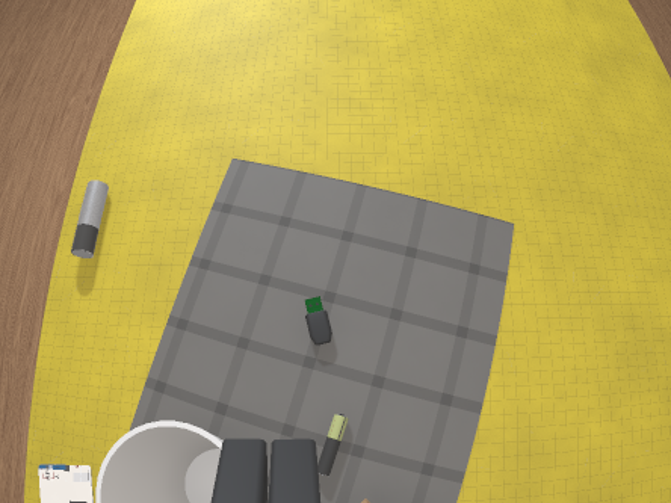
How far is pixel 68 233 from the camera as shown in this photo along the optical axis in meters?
0.389

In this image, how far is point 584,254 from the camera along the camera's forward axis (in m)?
0.368

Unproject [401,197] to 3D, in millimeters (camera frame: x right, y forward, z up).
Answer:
(55, 390, 46)

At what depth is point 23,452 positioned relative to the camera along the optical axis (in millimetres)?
981

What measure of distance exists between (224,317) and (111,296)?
0.105 meters

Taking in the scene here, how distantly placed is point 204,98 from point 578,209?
14.56 inches

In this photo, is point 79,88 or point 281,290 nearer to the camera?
point 281,290

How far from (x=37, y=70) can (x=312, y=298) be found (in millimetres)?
1848

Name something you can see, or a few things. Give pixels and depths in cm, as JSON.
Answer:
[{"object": "battery", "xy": [331, 444], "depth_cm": 30.5}, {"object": "cup", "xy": [159, 496], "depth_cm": 26.2}, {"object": "plug", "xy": [318, 322], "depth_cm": 34.0}]

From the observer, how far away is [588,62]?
457 mm

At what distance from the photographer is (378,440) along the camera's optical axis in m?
0.316

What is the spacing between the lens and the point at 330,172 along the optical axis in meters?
0.402

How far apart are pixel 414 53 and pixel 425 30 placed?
4.2 centimetres

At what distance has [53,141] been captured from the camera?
4.513ft

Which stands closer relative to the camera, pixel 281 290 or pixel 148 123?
pixel 281 290

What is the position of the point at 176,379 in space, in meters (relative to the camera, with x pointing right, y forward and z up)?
(-0.122, 0.335, -0.098)

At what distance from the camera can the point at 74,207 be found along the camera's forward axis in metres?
0.399
